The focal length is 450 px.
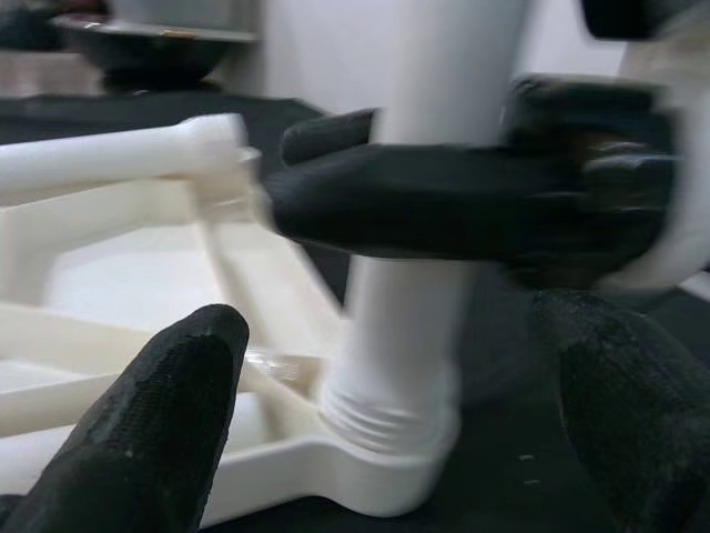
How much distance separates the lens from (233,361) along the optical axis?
88 millimetres

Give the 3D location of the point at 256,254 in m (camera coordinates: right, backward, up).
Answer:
(-0.071, -0.337, 0.008)

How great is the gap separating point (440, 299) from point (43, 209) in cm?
30.8

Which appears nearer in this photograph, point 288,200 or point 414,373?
point 288,200

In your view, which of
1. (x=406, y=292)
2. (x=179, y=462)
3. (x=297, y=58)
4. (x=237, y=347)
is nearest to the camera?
(x=179, y=462)

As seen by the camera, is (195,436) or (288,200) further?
(288,200)

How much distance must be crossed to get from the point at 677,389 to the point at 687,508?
0.051 ft

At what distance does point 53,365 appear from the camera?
0.654ft

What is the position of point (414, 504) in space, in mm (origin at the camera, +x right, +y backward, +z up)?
(25, -180, -95)

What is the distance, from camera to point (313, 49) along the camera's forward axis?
2.870ft

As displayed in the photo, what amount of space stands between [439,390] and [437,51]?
0.116 m

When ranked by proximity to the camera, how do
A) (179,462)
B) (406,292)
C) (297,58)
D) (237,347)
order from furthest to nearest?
(297,58), (406,292), (237,347), (179,462)

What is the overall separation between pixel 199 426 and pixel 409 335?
0.310 ft

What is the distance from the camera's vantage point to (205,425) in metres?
0.073

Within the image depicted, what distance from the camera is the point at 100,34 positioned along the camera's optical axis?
2.786 ft

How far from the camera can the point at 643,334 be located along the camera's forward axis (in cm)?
7.4

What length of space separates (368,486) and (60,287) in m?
0.217

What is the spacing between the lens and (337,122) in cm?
15.1

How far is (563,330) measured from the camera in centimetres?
8.5

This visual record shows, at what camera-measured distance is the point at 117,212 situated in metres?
0.353

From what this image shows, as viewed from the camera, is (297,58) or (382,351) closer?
(382,351)

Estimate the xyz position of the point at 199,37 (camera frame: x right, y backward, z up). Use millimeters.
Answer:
(-290, -861, 433)

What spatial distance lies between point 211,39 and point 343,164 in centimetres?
92.3
